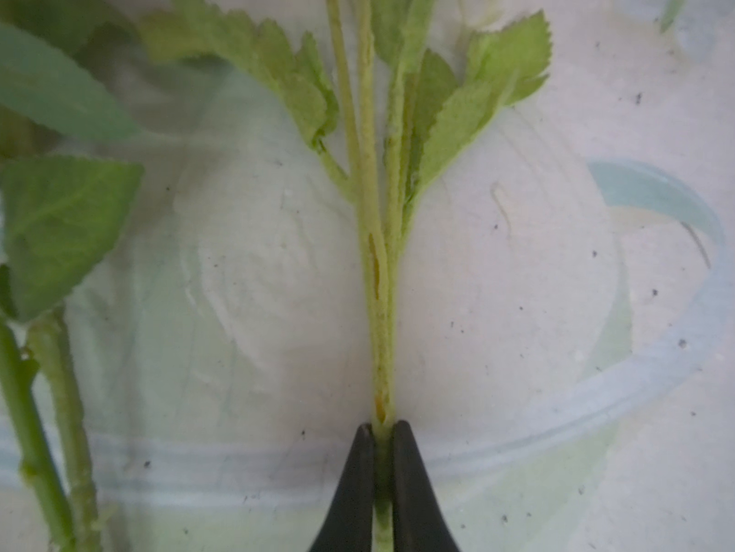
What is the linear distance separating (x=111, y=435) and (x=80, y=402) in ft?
0.04

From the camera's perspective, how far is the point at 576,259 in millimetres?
100

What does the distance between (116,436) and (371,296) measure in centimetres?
8.5

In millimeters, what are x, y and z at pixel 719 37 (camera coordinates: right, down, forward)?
(124, -78, 99)

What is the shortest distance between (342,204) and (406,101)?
0.117 feet

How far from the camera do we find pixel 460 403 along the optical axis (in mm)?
100

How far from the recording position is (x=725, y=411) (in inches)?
4.03

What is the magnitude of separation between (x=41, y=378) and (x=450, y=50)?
156 millimetres

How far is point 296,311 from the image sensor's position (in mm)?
99

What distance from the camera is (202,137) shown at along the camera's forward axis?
97mm

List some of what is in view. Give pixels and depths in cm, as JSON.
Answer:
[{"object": "flowers", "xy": [381, 311], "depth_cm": 9.7}]

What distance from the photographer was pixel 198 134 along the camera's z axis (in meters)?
0.10

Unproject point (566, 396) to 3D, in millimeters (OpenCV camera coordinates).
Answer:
(67, 38, 101)

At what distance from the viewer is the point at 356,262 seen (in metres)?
0.10

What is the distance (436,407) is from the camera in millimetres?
100
